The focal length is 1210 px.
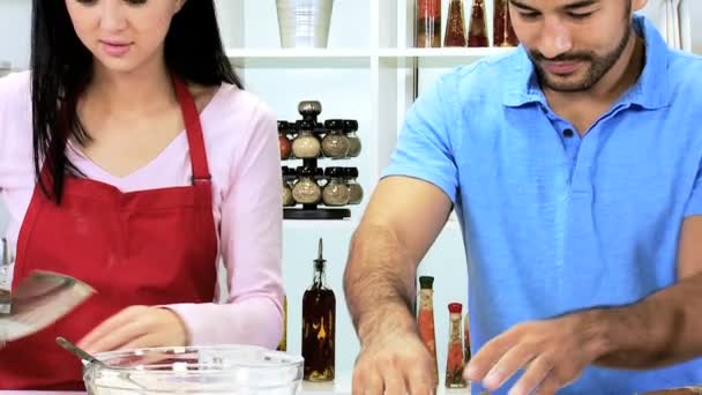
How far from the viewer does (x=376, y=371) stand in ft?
4.40

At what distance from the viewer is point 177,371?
1.28 m

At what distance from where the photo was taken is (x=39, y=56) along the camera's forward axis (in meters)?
1.95

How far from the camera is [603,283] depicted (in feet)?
5.88

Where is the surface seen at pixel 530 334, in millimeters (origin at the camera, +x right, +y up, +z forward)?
(200, -152, 1352)

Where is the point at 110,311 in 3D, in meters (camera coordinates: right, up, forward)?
(-0.36, -0.17, 1.84)

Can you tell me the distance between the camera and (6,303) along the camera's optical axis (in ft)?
5.51

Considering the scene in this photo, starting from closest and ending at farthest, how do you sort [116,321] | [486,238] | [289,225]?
[116,321] < [486,238] < [289,225]

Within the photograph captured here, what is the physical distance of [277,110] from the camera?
3490mm

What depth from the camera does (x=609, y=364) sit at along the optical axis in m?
1.49

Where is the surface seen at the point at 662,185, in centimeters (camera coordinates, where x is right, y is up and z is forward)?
(46, 2, 179)

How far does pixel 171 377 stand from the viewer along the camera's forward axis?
126cm

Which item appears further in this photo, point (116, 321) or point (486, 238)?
point (486, 238)

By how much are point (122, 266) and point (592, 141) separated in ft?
2.41

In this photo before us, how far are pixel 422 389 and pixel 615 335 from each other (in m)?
0.29

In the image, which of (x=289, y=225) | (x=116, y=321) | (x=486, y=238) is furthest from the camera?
(x=289, y=225)

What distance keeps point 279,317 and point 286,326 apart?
1.55 m

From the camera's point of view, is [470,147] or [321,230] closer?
[470,147]

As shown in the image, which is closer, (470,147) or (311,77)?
(470,147)

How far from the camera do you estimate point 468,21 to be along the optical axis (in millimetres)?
3344

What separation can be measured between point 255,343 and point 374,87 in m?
1.34

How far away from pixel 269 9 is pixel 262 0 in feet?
0.11

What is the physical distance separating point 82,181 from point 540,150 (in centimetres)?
71
